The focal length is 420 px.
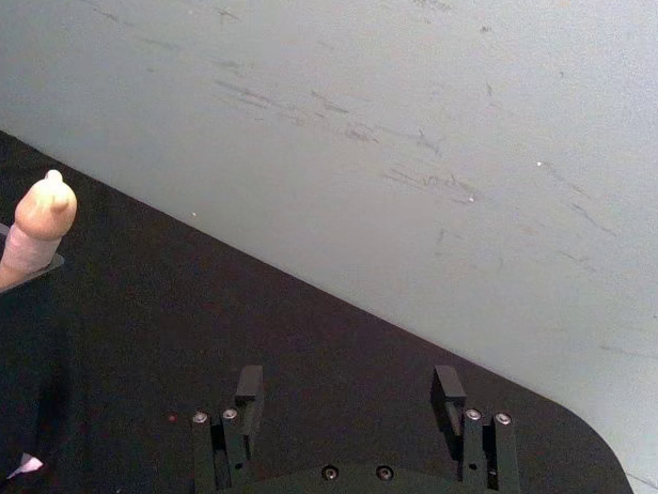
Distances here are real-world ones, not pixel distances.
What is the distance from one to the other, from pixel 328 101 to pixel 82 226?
0.860 ft

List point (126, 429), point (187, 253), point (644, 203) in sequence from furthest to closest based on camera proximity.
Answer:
point (187, 253)
point (644, 203)
point (126, 429)

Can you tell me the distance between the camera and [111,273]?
0.363 metres

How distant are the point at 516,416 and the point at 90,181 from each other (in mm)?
506

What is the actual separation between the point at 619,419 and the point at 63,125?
0.677 m

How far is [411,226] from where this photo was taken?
40.6 cm

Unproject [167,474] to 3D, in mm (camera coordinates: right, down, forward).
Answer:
(-99, 139, 255)

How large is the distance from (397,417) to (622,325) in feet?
0.745

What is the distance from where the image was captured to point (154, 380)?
298 millimetres

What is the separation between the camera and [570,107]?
33.3 centimetres

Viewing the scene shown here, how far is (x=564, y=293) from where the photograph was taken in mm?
388

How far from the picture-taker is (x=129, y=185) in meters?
0.485

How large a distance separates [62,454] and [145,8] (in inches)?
15.33

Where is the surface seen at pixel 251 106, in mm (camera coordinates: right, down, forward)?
(-76, -137, 410)

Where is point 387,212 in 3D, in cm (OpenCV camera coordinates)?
(5.6, -3.4, 40.8)

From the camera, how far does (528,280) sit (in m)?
0.393

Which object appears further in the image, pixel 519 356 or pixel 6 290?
pixel 519 356

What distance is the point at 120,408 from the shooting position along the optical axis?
0.275m

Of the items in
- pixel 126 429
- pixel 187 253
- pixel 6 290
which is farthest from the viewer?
pixel 187 253

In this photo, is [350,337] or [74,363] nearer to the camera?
[74,363]

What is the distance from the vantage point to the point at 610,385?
1.335 ft

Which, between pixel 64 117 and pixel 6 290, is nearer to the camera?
pixel 6 290

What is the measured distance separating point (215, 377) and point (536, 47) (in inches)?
13.97
